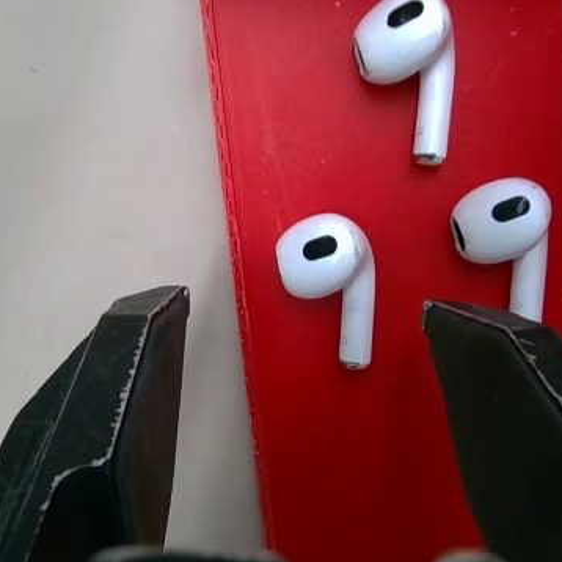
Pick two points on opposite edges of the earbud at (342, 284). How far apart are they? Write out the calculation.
True size ≈ 2.3 cm
Opposite edges: (296, 223), (373, 324)
Size in the image = √((373 − 296)² + (324 − 223)²) = 127 px
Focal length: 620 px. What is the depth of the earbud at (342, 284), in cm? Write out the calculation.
Depth = focal length × true size / size in the image = 620 × 2.3 / 127 = 11.2 cm
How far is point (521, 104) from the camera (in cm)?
11.8
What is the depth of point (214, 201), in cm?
11.8
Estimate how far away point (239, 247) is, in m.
0.118
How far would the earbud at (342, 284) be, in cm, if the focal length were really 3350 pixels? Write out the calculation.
Depth = focal length × true size / size in the image = 3350 × 2.3 / 127 = 60.7 cm
